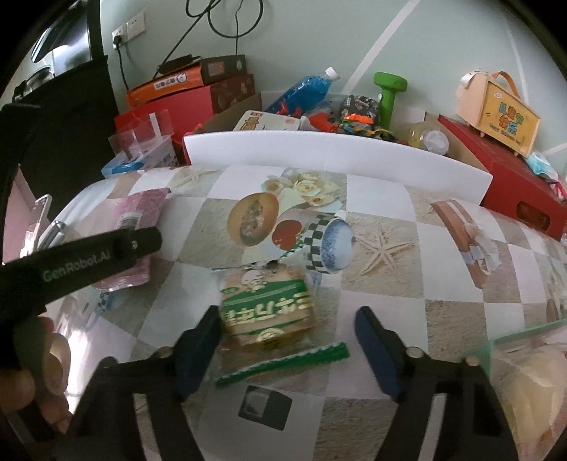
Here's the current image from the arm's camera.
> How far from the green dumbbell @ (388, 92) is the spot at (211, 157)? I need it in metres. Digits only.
0.380
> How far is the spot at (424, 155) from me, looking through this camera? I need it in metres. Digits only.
0.189
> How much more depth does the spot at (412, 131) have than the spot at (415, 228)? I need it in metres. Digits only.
0.129
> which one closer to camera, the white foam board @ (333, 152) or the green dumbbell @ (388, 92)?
white foam board
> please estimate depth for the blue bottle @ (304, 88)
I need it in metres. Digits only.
0.349
